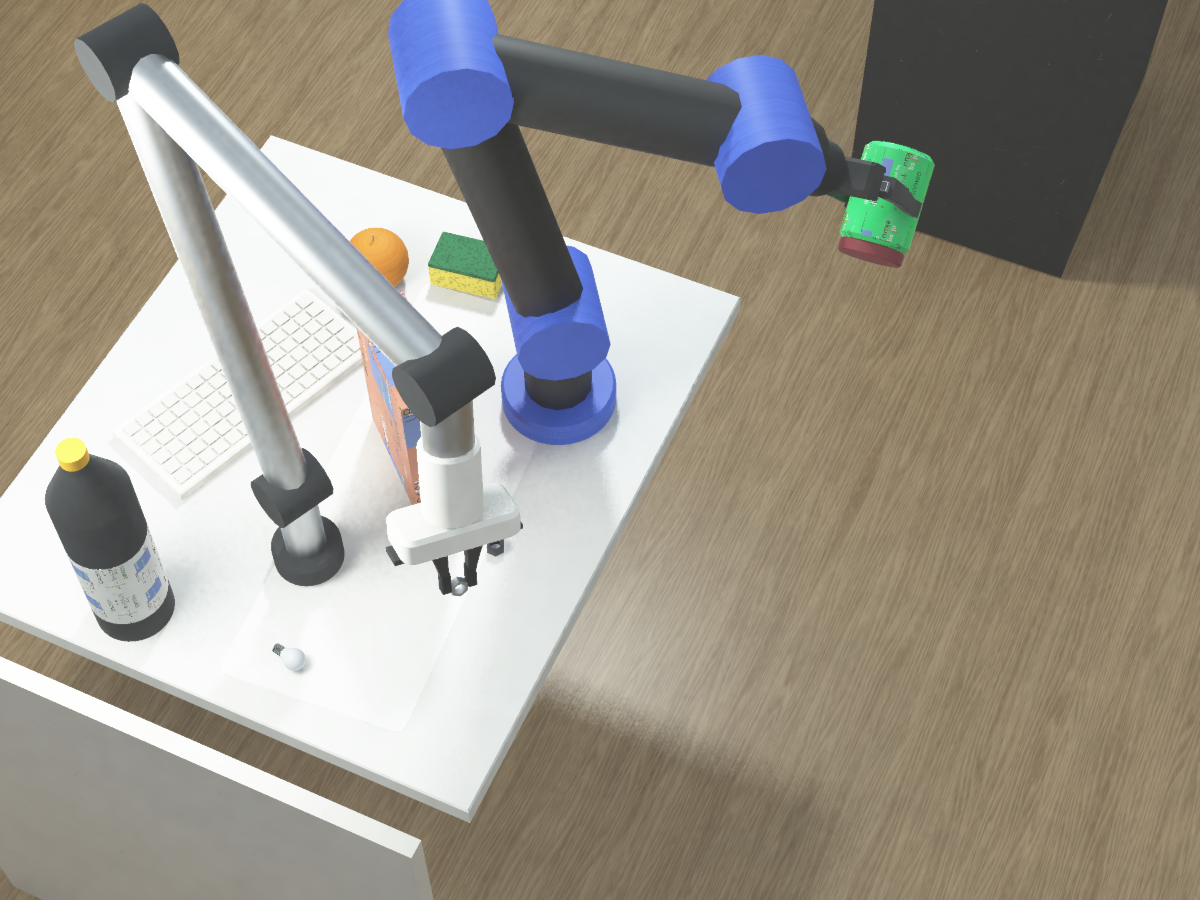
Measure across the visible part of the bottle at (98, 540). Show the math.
Real span ≈ 8.5 cm
Opposite edges: (66, 553), (146, 523)
Span in pixels = sqrt((146 - 66)^2 + (553 - 523)^2) = 85 px
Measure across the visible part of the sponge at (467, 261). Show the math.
Real span ≈ 6.6 cm
Opposite edges: (461, 290), (473, 238)
Span in pixels = sqrt((473 - 461)^2 + (290 - 238)^2) = 53 px
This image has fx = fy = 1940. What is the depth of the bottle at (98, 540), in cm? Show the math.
Depth = focal length * real span / span in pixels = 1940 * 8.5 / 85 = 194.0 cm
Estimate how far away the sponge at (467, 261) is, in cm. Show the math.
Depth = focal length * real span / span in pixels = 1940 * 6.6 / 53 = 241.6 cm
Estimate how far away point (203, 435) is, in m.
2.273
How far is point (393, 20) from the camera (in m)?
1.844
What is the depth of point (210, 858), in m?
2.129
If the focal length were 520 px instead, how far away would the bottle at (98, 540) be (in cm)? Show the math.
Depth = focal length * real span / span in pixels = 520 * 8.5 / 85 = 52.0 cm
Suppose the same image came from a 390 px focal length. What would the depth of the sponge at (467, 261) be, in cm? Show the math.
Depth = focal length * real span / span in pixels = 390 * 6.6 / 53 = 48.6 cm
